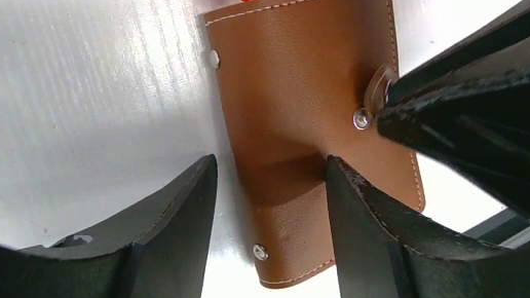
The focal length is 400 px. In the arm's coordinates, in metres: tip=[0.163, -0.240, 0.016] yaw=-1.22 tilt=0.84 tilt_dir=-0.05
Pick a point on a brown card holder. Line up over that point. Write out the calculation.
Brown card holder: at (301, 86)
Where the gripper would land: (269, 164)
Gap right in the picture ≈ 0.011 m
Gap up in the picture ≈ 0.029 m
Picture right, in the arm's axes = (cos(yaw), sin(yaw)) = (cos(-1.22), sin(-1.22)) = (0.344, -0.939)
Picture up, in the arm's axes = (-sin(yaw), cos(yaw)) = (0.939, 0.344)
Move = gap right · picture right + gap up · picture up = 0.011 · (0.344, -0.939) + 0.029 · (0.939, 0.344) = (0.031, 0.000) m
New position = tip + move = (0.163, -0.240) + (0.031, 0.000) = (0.194, -0.240) m
Distance to move = √(0.031² + 0.000²) = 0.031 m
Lined up to begin with (within 0.02 m)? 0.031 ≥ 0.02, so no
